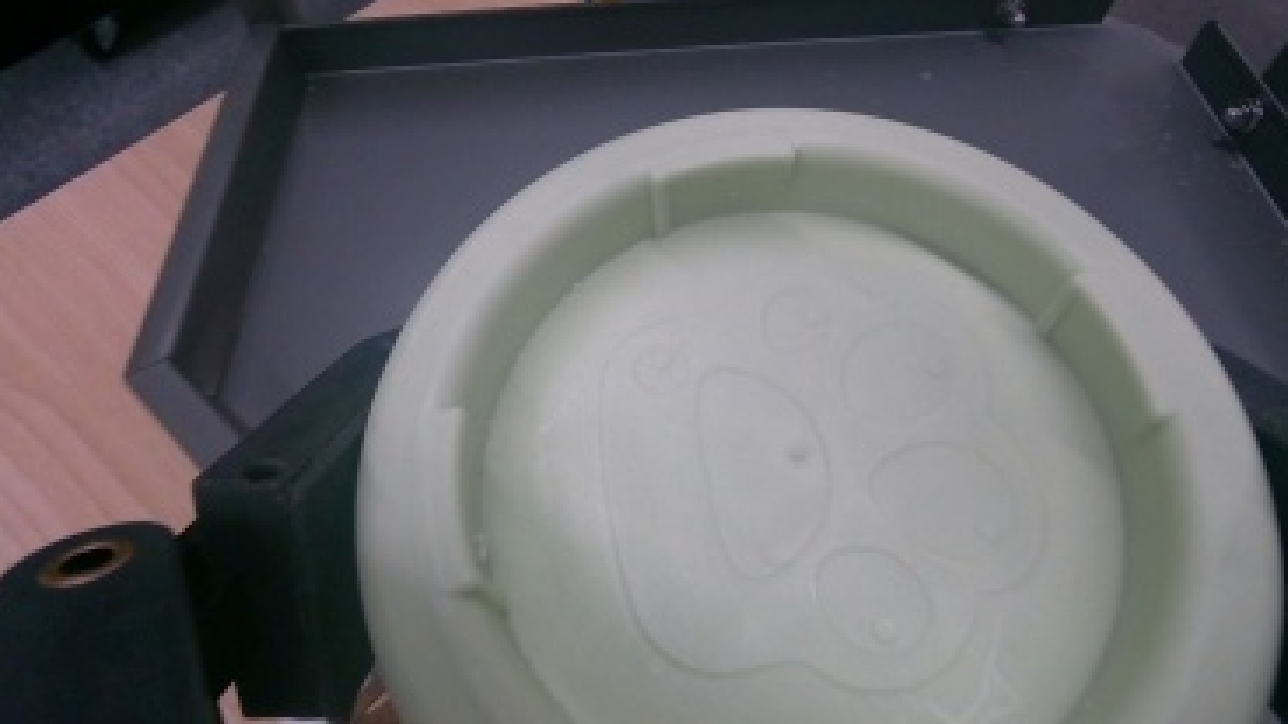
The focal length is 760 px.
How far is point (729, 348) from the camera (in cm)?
7.7
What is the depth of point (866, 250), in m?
0.083
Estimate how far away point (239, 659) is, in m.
0.060
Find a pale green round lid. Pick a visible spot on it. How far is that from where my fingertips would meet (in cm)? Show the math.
Where the fingertips would meet: at (765, 348), depth ≈ 11.2 cm
Pale green round lid: at (813, 466), depth ≈ 7.1 cm
Forward = object depth − fingertip depth = 7.1 − 11.2 = -4.1 cm
Right of the fingertips ≈ 0.1 cm
Down from the fingertips ≈ 0.9 cm
Distance = √(forward² + right² + down²) = √((-4.1)² + 0.1² + 0.9²) = 4.2 cm
